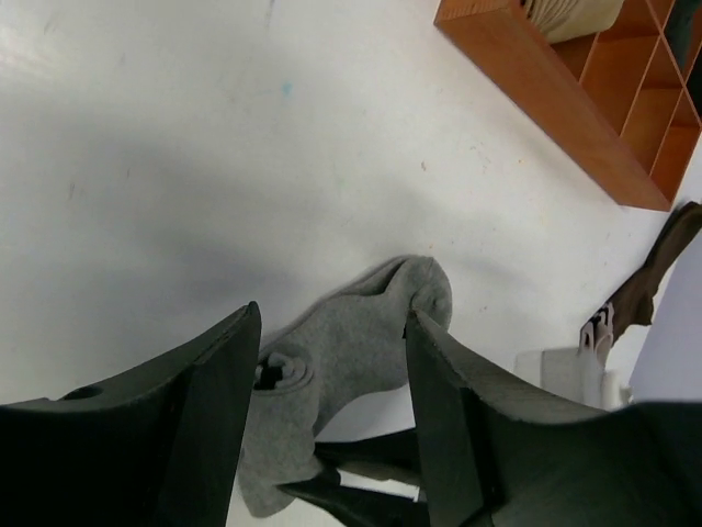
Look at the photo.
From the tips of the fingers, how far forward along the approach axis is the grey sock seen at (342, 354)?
Still 41 mm.

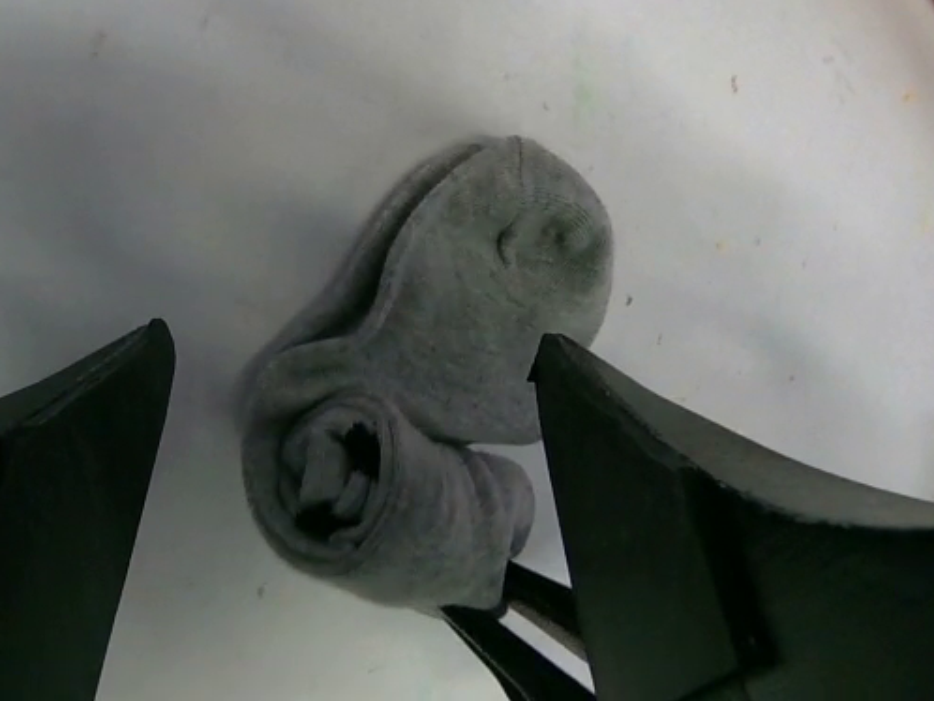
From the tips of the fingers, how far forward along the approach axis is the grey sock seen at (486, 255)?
Still 40 mm.

